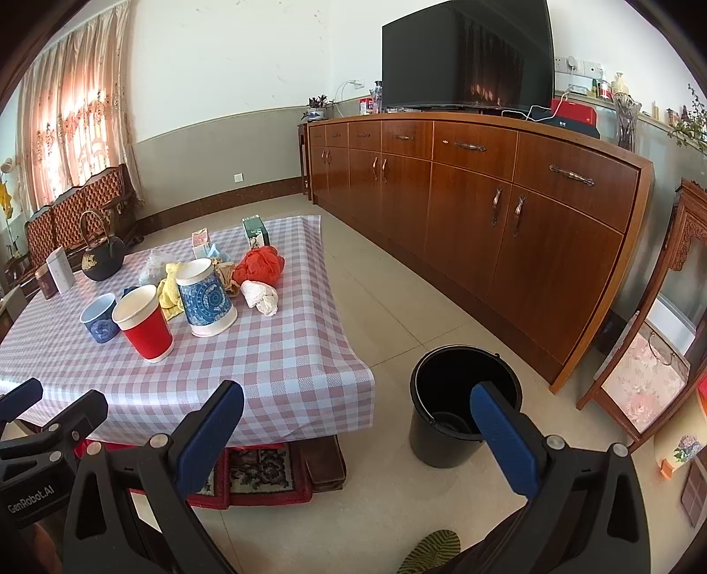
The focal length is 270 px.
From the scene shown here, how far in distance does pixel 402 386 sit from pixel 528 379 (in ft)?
1.461

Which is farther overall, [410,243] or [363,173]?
[363,173]

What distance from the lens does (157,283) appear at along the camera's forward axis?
0.421 metres

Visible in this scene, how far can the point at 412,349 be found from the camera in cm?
90.7

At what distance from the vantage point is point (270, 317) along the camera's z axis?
343 mm

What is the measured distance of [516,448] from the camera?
6.6 centimetres

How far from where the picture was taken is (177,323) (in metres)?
0.340

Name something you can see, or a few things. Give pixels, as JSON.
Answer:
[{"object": "black bin", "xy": [464, 404]}]

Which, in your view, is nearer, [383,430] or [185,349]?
[185,349]

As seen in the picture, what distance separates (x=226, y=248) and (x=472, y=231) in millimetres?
794

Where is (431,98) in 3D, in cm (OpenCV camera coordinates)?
(39.6, -107.7, 107.4)

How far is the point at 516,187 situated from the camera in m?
0.655

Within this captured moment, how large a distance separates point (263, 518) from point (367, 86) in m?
2.590

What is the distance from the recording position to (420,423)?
19.78 inches

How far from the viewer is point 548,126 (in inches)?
18.37

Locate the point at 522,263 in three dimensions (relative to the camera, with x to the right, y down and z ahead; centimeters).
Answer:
(52.2, -12.9, 73.1)

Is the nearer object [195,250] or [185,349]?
[185,349]

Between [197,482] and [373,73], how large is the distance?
7.866 ft
